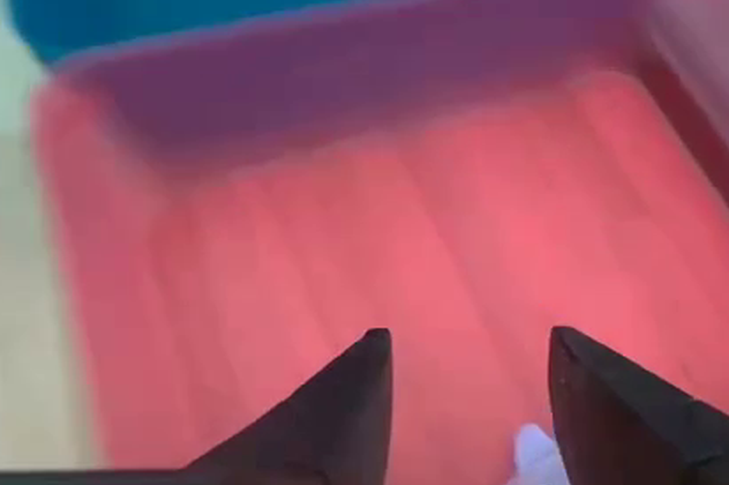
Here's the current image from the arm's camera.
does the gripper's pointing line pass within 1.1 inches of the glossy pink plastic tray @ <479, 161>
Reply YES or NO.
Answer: YES
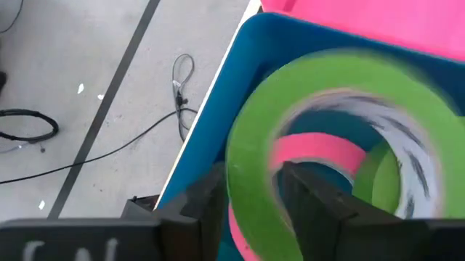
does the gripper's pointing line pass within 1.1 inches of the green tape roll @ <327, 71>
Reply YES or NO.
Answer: NO
